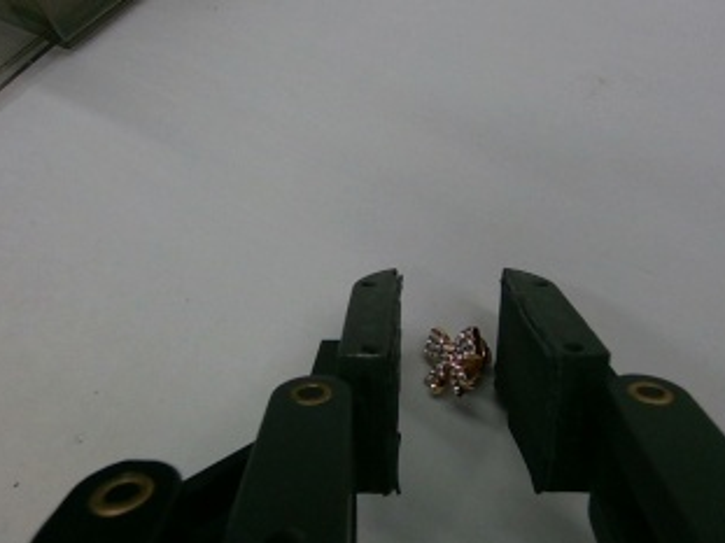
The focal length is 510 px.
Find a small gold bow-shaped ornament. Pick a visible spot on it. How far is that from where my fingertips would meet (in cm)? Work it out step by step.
Where the fingertips would meet: at (444, 308), depth ≈ 11.2 cm
Small gold bow-shaped ornament: at (453, 360), depth ≈ 9.5 cm
Forward = object depth - fingertip depth = 9.5 - 11.2 = -1.7 cm
Right of the fingertips ≈ 0.0 cm
Down from the fingertips ≈ 0.9 cm
Distance = √(forward² + right² + down²) = √((-1.7)² + 0.0² + 0.9²) = 1.9 cm
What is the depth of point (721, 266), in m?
0.122
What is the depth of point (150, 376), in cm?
11.3
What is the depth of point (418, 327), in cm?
11.6
